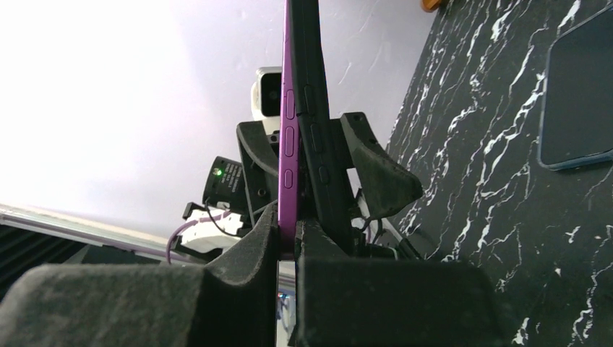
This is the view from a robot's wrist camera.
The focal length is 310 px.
(1) quick check: the spot at [460, 72] or the spot at [477, 175] closer to cam?
Solution: the spot at [477, 175]
(2) What is the Euclidean distance between the spot at [457, 59] and the spot at [76, 120]?
Solution: approx. 33.1 in
(3) In terms of depth, which comes first from the camera: the spot at [490, 201] or the spot at [49, 176]?
Solution: the spot at [490, 201]
(4) Tell me the distance from the viewpoint to the spot at [457, 59].
Solution: approx. 21.4 in
(5) Quick one: depth of the spot at [395, 148]?
Solution: approx. 27.3 in
(6) What's the depth to the spot at [76, 120]?
Solution: approx. 29.3 in
